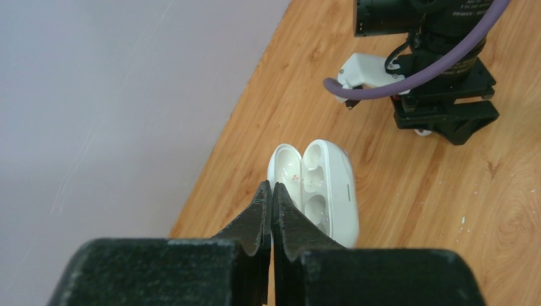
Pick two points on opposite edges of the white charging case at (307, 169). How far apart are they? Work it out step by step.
Real span ≈ 5.9 cm
Opposite edges: (280, 145), (357, 212)
Span in the image = √((357 − 280)² + (212 − 145)²) = 102 px
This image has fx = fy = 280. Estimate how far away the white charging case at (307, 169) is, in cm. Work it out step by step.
Depth = focal length × real span / span in the image = 280 × 5.9 / 102 = 16.2 cm
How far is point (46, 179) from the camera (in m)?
0.427
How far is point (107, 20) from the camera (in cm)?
42.8
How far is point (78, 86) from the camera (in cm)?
42.4
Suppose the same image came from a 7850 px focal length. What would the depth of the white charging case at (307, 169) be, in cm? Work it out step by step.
Depth = focal length × real span / span in the image = 7850 × 5.9 / 102 = 454.1 cm
